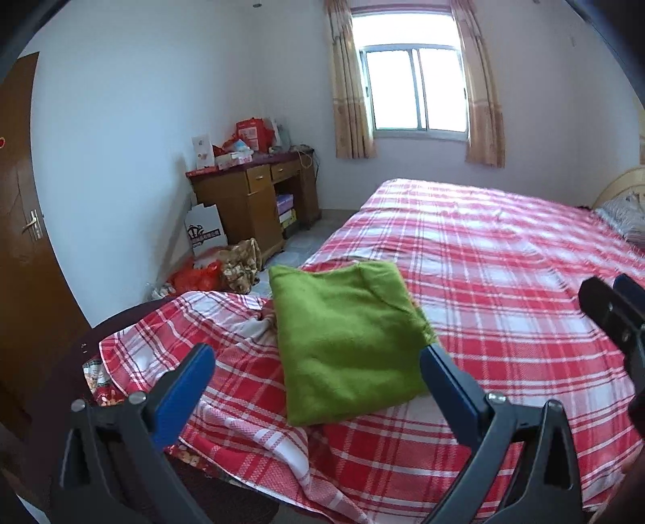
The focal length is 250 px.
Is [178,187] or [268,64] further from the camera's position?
[268,64]

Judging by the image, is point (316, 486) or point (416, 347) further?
point (416, 347)

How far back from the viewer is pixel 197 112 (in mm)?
1560

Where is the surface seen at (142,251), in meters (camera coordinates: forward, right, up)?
(1.390, -1.185, 0.159)

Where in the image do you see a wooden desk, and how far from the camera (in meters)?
[258,201], 1.658 meters

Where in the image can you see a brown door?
(24, 241)

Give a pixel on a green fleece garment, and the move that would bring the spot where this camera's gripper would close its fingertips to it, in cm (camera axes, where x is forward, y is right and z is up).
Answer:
[346,334], offset (16.2, 3.9, -3.8)

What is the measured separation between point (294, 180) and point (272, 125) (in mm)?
643

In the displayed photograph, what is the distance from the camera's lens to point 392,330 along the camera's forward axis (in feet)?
0.942

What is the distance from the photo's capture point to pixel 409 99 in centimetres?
177.3

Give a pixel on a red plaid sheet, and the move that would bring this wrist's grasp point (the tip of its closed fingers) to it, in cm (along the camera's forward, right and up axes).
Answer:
[503,258], offset (36.2, 48.1, 7.6)

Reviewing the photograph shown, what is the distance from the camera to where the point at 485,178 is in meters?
1.761

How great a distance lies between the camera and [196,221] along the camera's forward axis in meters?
1.698

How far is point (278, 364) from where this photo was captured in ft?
1.001

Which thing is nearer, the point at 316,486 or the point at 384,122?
the point at 316,486

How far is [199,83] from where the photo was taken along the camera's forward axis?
4.793ft

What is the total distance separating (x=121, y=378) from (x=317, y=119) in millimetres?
2556

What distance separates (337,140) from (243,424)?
7.761 ft

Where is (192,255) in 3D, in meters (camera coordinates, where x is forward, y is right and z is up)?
(1.780, -0.962, 0.148)

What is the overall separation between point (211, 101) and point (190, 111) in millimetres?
271

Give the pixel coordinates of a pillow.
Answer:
(622, 217)

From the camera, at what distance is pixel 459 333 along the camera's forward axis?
1.047 ft
